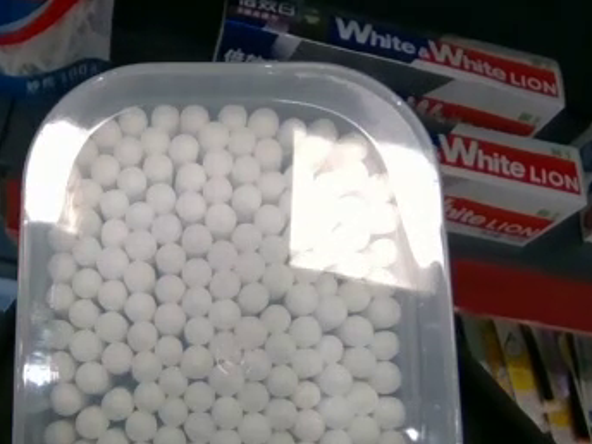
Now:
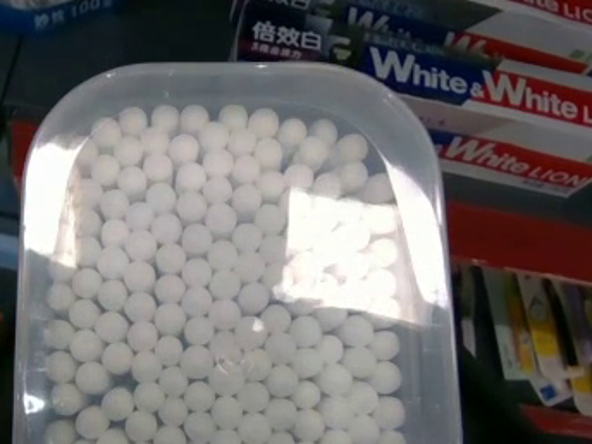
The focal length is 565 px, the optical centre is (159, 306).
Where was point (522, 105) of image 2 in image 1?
[474, 166]
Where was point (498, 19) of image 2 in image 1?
[451, 86]
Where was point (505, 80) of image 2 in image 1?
[459, 142]
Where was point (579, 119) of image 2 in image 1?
[526, 178]
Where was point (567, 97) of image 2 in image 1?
[515, 158]
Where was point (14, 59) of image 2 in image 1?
[6, 121]
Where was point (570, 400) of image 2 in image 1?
[548, 434]
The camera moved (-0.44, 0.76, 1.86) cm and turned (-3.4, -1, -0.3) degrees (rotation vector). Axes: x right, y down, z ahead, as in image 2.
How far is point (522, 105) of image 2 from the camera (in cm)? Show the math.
Same point in image 1: (474, 166)
Lens distortion: too large to triangulate
Depth by eye ≈ 29.3 cm
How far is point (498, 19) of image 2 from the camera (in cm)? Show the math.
Same point in image 1: (451, 86)
Lens distortion: too large to triangulate
Depth by eye ≈ 32.7 cm
